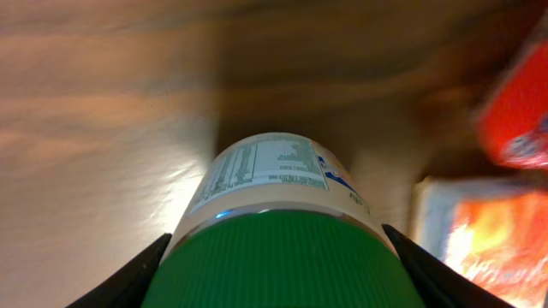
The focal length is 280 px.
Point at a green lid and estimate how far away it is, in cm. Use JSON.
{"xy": [275, 257], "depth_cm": 5.3}
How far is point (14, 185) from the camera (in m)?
0.131
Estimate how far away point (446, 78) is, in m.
0.126
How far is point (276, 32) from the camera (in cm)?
11.8
